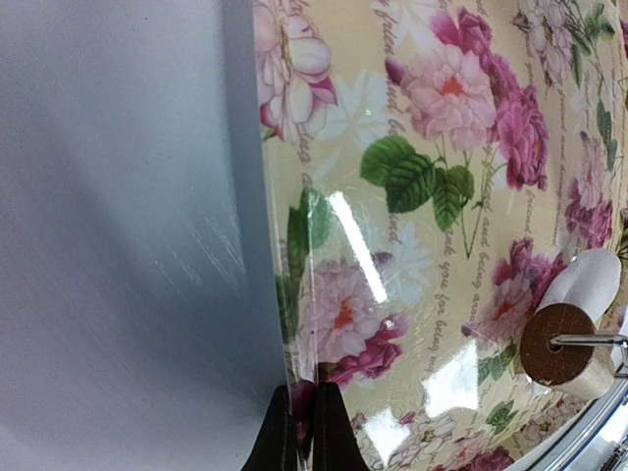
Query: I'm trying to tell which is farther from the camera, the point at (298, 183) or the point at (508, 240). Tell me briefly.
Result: Looks like the point at (508, 240).
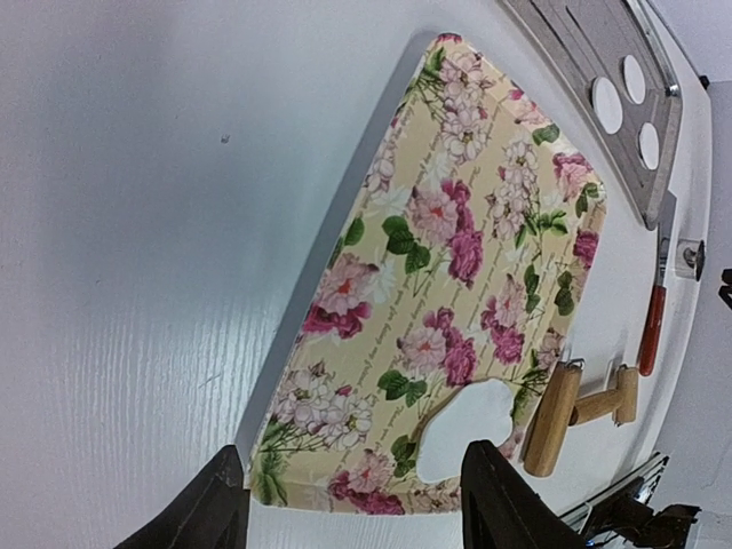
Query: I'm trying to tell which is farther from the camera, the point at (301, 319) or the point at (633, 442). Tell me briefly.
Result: Looks like the point at (633, 442).
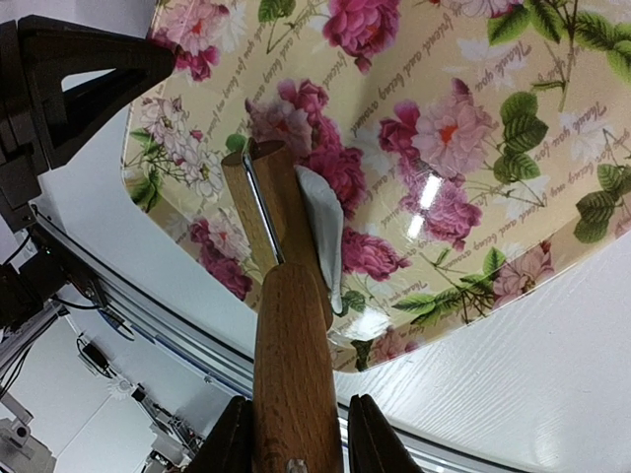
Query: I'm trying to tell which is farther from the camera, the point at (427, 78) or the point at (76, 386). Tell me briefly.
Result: Looks like the point at (76, 386).
